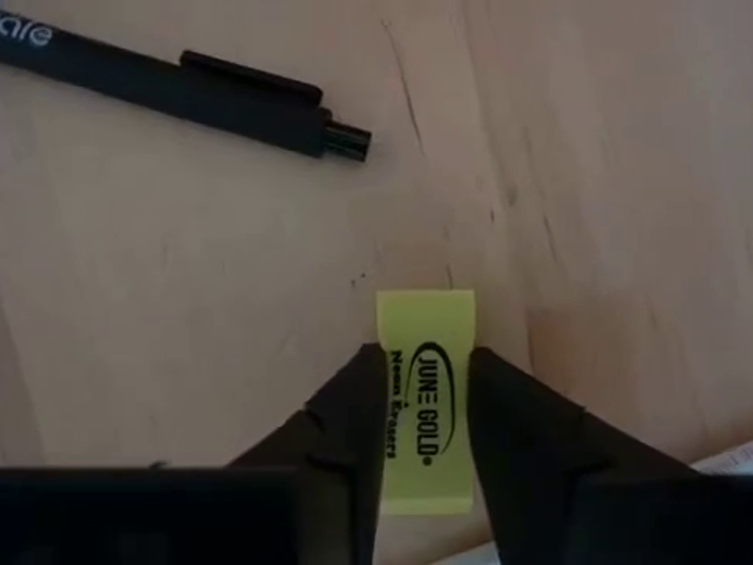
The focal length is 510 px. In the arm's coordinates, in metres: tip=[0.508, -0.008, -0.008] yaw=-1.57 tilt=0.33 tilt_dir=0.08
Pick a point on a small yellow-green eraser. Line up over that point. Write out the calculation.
Small yellow-green eraser: pixel (425, 316)
Where the gripper would land: (436, 375)
Gap right in the picture ≈ -0.002 m
Gap up in the picture ≈ 0.013 m
Picture right, in the arm's axes = (cos(yaw), sin(yaw)) = (cos(-1.57), sin(-1.57)) = (0.001, -1.000)
Picture up, in the arm's axes = (-sin(yaw), cos(yaw)) = (1.000, 0.001)
Move = gap right × picture right + gap up × picture up = -0.002 × (0.001, -1.000) + 0.013 × (1.000, 0.001) = (0.013, 0.002) m
Goal = tip + move = (0.508, -0.008) + (0.013, 0.002) = (0.521, -0.006) m
Length of the move = √(0.013² + 0.002²) = 0.013 m
Lined up before moving (within 0.02 m)? 0.013 < 0.02, so yes
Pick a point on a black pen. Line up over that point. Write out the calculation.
Black pen: pixel (217, 93)
Where the gripper would land: (436, 375)
Gap right in the picture ≈ -0.040 m
Gap up in the picture ≈ 0.055 m
Picture right, in the arm's axes = (cos(yaw), sin(yaw)) = (cos(-1.57), sin(-1.57)) = (0.001, -1.000)
Picture up, in the arm's axes = (-sin(yaw), cos(yaw)) = (1.000, 0.001)
Move = gap right × picture right + gap up × picture up = -0.040 × (0.001, -1.000) + 0.055 × (1.000, 0.001) = (0.055, 0.040) m
Goal = tip + move = (0.508, -0.008) + (0.055, 0.040) = (0.563, 0.032) m
Length of the move = √(0.055² + 0.040²) = 0.068 m
Lined up before moving (within 0.02 m)? 0.068 ≥ 0.02, so no
